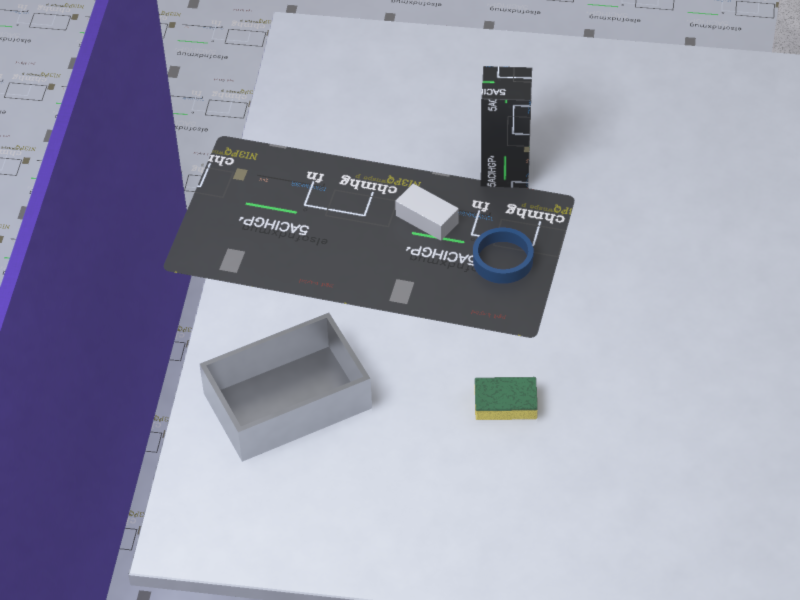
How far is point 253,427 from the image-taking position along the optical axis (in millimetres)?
3153

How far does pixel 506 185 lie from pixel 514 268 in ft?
0.615

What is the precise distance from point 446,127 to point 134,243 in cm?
59.6

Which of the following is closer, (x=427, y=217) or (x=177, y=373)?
(x=427, y=217)

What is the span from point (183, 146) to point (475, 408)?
4.981ft

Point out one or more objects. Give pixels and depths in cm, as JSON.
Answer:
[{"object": "bin", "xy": [286, 386], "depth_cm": 327.9}]

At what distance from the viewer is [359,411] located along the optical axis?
3.244m

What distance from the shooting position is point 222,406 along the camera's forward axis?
3181 mm

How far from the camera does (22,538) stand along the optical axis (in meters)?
3.294

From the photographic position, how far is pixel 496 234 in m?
3.436

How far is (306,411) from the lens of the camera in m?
3.184

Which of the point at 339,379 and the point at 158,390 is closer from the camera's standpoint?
the point at 339,379

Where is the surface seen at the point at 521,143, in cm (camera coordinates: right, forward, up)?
(18.5, 344.4, 23.9)

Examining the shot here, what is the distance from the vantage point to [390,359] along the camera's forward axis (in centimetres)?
331.0

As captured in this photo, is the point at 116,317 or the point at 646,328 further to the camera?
the point at 116,317

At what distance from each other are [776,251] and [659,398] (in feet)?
1.114

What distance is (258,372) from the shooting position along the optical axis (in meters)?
3.290

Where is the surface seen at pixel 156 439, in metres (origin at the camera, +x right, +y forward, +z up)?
(-0.440, 4.087, -0.252)
